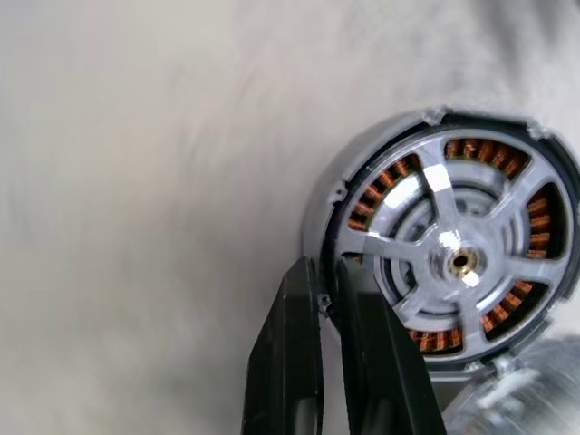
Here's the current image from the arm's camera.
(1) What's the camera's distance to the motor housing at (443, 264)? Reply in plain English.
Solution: Somewhere near 10.5 centimetres.
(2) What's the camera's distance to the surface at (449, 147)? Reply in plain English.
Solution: Somewhere near 9.8 centimetres.
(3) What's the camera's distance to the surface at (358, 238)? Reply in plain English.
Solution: Somewhere near 10.2 centimetres.
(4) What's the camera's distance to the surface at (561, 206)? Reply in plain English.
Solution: Somewhere near 10.6 centimetres.
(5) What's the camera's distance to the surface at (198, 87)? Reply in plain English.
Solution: Somewhere near 10.6 centimetres.
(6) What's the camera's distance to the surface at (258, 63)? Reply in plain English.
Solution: Somewhere near 11.3 centimetres.
